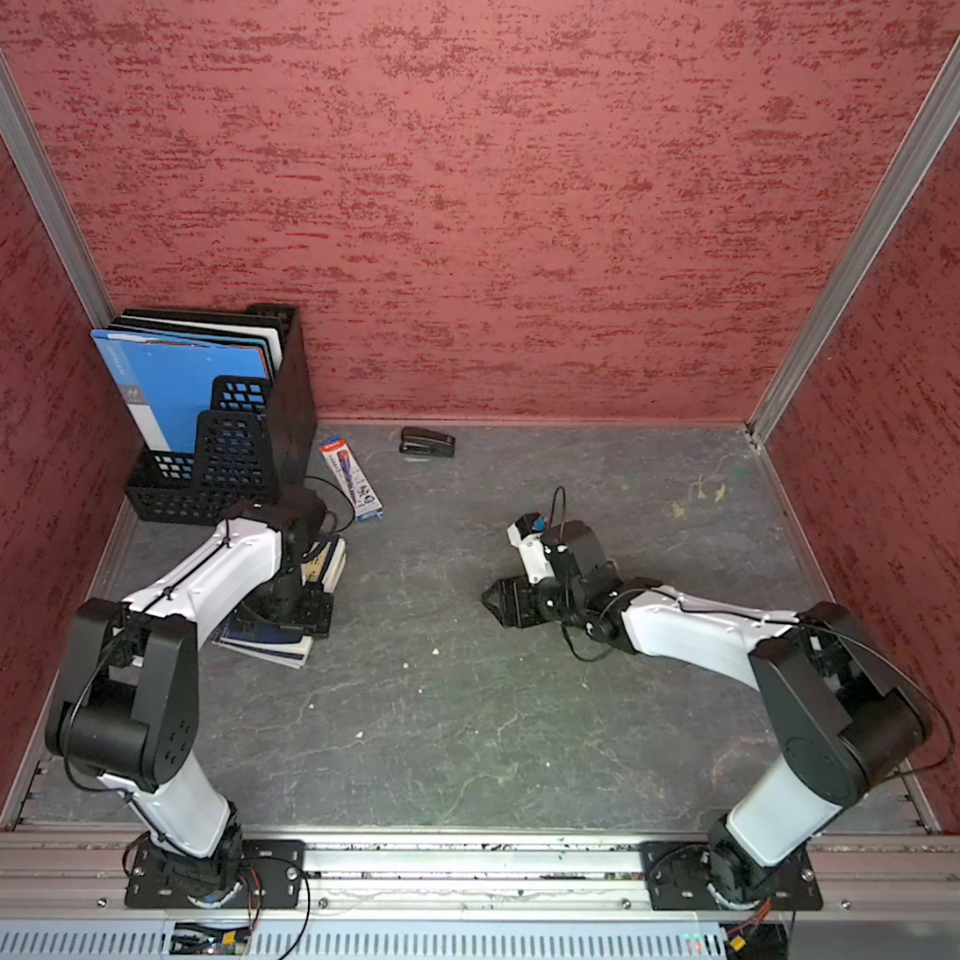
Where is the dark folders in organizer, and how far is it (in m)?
(181, 324), 0.934 m
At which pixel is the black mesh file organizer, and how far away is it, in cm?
(259, 433), 87.5 cm
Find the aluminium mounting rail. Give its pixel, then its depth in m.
(408, 878), 0.768 m
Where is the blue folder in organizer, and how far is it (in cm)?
(167, 383), 94.0 cm
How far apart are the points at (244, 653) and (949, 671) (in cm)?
94.1
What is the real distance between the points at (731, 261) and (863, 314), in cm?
22.2
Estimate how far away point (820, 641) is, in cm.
53.1
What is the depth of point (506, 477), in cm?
115.1
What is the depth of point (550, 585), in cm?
82.0
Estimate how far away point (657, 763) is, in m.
0.846
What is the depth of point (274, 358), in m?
0.939
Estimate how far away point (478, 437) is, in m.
1.216
